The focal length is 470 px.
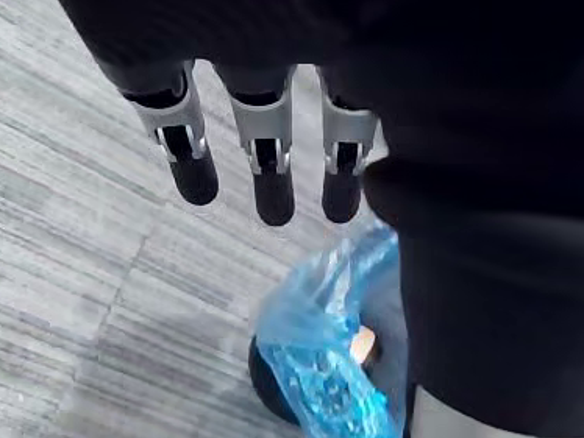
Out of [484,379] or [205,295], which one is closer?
[484,379]

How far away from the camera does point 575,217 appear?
0.154ft

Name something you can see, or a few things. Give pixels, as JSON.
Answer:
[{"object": "blue bag", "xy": [334, 365]}]

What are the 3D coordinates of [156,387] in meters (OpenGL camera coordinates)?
(-0.147, -0.185, -0.524)

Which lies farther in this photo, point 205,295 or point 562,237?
point 205,295

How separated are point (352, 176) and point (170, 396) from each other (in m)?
0.448

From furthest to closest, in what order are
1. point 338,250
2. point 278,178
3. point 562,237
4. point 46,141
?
point 46,141 → point 338,250 → point 278,178 → point 562,237

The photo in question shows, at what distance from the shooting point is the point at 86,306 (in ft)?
1.734

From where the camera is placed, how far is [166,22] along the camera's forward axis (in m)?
0.081

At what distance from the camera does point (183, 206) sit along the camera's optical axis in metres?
0.592

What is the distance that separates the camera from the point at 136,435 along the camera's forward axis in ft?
1.654

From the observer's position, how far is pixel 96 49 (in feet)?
0.309

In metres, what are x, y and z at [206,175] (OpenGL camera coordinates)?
(-0.030, 0.015, -0.182)

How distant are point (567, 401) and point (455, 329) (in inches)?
0.69

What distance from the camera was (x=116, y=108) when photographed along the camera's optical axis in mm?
599

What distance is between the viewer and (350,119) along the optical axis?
0.134 metres

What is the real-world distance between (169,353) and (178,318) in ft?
0.129

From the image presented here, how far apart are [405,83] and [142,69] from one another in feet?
0.202
